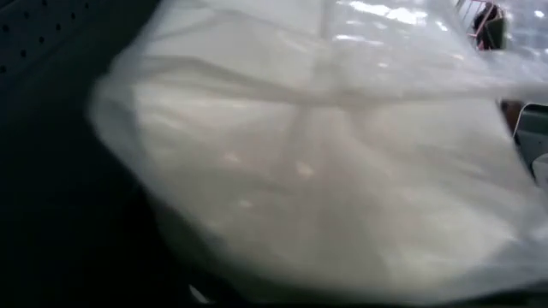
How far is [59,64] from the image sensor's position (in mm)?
261
